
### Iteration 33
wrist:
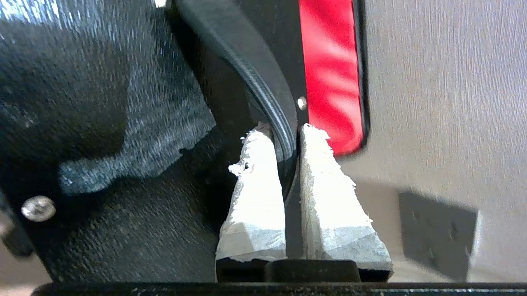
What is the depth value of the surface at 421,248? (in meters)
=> 0.420 meters or so.
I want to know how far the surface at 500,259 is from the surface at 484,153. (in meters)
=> ~0.173 meters

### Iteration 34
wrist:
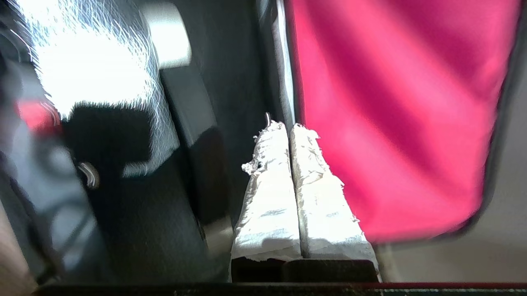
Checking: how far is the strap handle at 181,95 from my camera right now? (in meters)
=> Roughly 0.204 meters from the viewpoint.
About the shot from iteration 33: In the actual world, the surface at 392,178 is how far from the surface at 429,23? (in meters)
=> Somewhere around 0.209 meters.
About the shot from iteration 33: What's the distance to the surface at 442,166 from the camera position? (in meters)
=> I'd estimate 0.311 meters.
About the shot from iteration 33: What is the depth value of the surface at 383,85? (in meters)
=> 0.294 meters or so.
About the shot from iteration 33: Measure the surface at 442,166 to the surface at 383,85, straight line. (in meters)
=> Approximately 0.121 meters.
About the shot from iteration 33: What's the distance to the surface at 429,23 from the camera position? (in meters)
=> That's 0.232 meters.
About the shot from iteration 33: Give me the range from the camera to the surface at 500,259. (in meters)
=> The camera is 0.341 meters from the surface at 500,259.
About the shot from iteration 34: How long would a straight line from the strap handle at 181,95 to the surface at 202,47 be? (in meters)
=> 0.054 meters or so.
